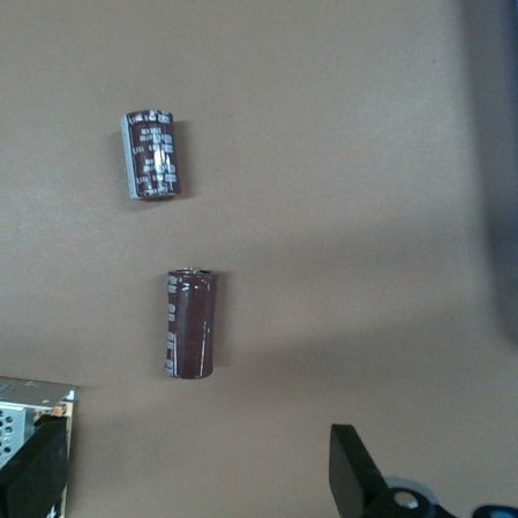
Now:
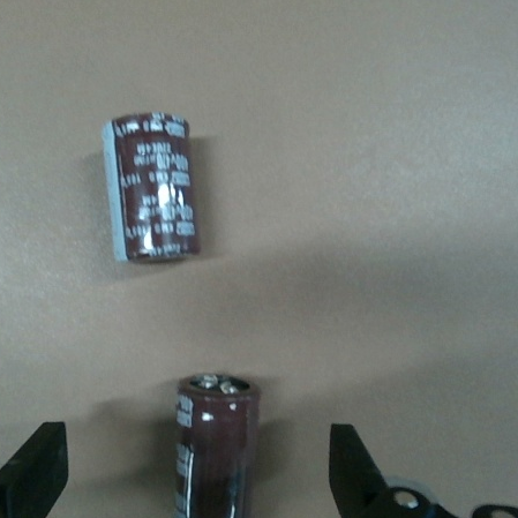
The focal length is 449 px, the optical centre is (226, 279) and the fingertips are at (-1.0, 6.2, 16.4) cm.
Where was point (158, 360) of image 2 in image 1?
[157, 261]
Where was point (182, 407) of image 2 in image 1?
[171, 283]
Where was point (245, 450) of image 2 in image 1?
[208, 307]
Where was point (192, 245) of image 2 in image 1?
[175, 187]
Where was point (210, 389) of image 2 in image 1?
[188, 273]
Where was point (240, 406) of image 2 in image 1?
[205, 281]
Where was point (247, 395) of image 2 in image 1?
[209, 275]
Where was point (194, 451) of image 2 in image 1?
[178, 307]
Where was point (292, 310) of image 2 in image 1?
[239, 230]
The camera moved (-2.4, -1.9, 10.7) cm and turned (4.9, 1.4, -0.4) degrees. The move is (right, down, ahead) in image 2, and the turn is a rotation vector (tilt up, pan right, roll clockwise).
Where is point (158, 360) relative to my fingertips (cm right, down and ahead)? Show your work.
In image 1: (157, 261)
Lens distortion: small
With the camera's turn undone = (157, 261) rotated by (-4.9, -1.4, 0.4) degrees = (146, 299)
Shift in y = 299 - 360 = -61 px
Pixels from centre = 299 - 279 = 20 px
Depth = (focal length · move down - pixels from centre · move ahead) / shift = (449 · (-1.9) - 20 · 10.7) / (-61) = (-853.1 - 214) / (-61) = -1067.1 / (-61) = 17.5 cm
Right of the camera = (x - centre x) · depth / focal length = (158 - 226) · 17.5 / 449 = -2.7 cm
Down from the camera = (y - centre y) · depth / focal length = (360 - 279) · 17.5 / 449 = 3.2 cm
From the fingertips = (right, down, depth) - fingertips = (-2.7, 3.2, 17.5) - (-1.0, 6.2, 16.4) = (-1.7, -3.0, 1.1) cm
Would the fingertips close on that exact spot? no
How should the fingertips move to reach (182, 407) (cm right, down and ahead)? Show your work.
In image 1: (171, 283)
Lens distortion: small
With the camera's turn undone = (171, 283) rotated by (-4.9, -1.4, 0.4) degrees = (159, 321)
Shift in y = 321 - 407 = -86 px
Pixels from centre = 321 - 279 = 42 px
Depth = (focal length · move down - pixels from centre · move ahead) / shift = (449 · (-1.9) - 42 · 10.7) / (-86) = (-853.1 - 449.4) / (-86) = -1302.5 / (-86) = 15.1 cm
Right of the camera = (x - centre x) · depth / focal length = (182 - 226) · 15.1 / 449 = -1.5 cm
Down from the camera = (y - centre y) · depth / focal length = (407 - 279) · 15.1 / 449 = 4.3 cm
From the fingertips = (right, down, depth) - fingertips = (-1.5, 4.3, 15.1) - (-1.0, 6.2, 16.4) = (-0.5, -1.9, -1.3) cm
Would the fingertips close on that exact spot? no
